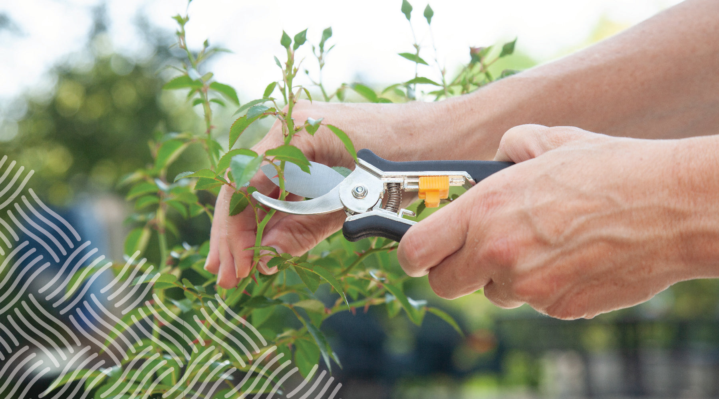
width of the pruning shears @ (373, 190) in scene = 50 mm
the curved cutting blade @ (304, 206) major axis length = 51 mm
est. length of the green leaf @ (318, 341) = 37 mm
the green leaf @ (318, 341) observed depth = 347 mm
